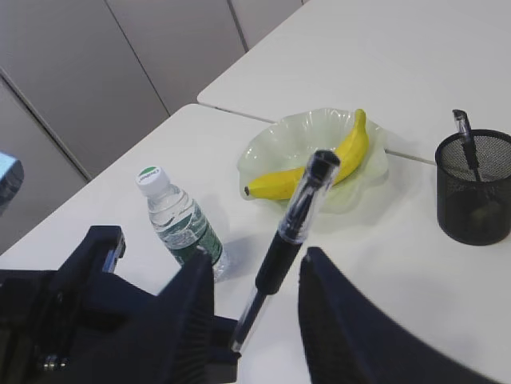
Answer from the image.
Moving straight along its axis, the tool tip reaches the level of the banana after 39.4 centimetres.
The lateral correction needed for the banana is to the right.
